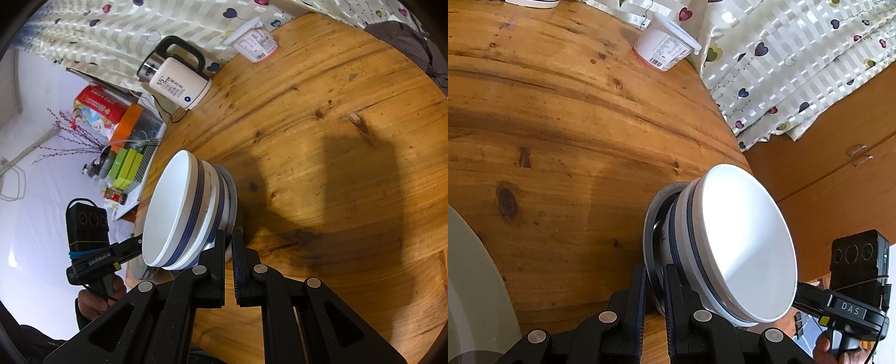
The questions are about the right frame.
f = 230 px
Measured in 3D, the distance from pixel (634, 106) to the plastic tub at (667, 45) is 18.1 centimeters.
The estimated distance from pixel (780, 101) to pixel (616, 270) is 100.5 centimeters.
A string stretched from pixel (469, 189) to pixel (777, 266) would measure 22.8 centimeters.
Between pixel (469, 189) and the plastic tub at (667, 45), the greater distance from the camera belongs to the plastic tub at (667, 45).
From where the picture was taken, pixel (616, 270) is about 15.5 centimeters away.
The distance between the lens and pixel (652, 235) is 13.6 centimeters.
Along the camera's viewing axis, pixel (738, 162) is 44.8 centimeters out.
